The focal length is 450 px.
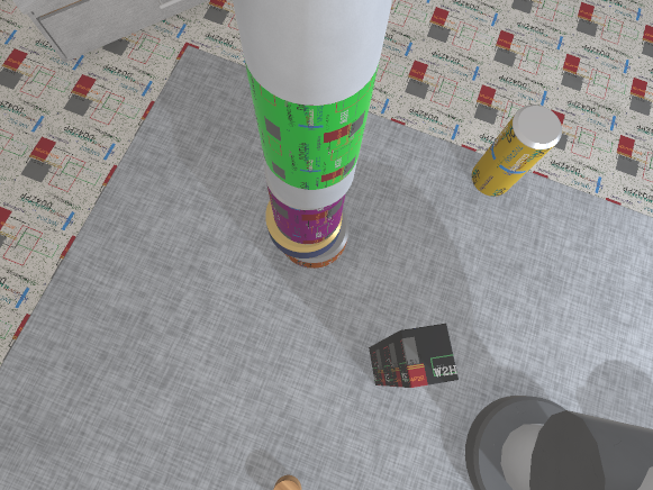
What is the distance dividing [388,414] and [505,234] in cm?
26.9

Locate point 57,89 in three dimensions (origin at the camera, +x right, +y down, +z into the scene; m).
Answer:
(-0.763, -0.442, 1.311)

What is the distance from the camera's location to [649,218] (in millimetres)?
591

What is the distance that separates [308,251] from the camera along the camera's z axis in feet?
1.61

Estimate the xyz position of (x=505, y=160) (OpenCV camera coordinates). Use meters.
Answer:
(0.201, -0.096, 0.508)

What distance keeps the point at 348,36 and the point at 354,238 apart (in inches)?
14.80

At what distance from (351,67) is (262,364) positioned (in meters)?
0.38

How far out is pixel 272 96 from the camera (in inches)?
9.59

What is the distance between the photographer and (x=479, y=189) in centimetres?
58.5

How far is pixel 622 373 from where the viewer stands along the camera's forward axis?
1.744 ft

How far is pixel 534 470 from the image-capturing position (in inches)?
14.47

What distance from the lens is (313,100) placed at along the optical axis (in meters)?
0.24

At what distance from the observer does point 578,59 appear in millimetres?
1414

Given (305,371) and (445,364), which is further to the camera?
(305,371)

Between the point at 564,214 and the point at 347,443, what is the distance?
0.40 metres

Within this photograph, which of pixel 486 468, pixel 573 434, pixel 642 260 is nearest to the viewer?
pixel 573 434

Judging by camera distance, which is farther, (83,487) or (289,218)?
(83,487)
